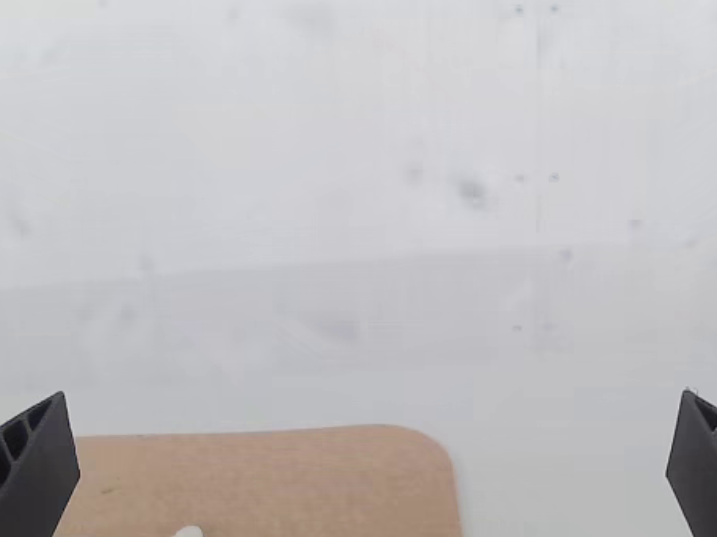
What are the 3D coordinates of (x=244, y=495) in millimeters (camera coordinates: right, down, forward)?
(-56, 110, 409)

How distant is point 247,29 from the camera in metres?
0.570

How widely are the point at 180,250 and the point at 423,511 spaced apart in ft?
1.114

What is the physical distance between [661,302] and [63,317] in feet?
1.622

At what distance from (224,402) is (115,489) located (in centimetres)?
9.1

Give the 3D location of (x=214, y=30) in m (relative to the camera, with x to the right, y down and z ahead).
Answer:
(-0.100, -0.165, 0.570)

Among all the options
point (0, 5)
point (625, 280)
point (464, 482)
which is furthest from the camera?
point (625, 280)

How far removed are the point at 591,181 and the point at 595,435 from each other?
25.6 centimetres

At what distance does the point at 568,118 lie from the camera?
60.2 centimetres

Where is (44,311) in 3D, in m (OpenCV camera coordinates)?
(-0.263, 0.034, 0.682)

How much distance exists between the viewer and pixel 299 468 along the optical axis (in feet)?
1.392

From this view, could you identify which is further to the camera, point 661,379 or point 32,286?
point 32,286

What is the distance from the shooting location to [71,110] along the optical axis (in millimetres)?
597

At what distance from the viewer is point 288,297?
2.217 feet

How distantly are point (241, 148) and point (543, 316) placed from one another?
0.272 m

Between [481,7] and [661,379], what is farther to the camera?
[481,7]

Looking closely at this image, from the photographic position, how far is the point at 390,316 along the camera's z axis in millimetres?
683

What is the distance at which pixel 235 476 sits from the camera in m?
0.422

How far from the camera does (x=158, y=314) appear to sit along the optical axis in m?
0.683

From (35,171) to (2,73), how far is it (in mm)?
86

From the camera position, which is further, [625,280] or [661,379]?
[625,280]

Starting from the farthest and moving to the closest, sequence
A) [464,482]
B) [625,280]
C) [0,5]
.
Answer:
[625,280]
[0,5]
[464,482]

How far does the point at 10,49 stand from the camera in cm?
57.0
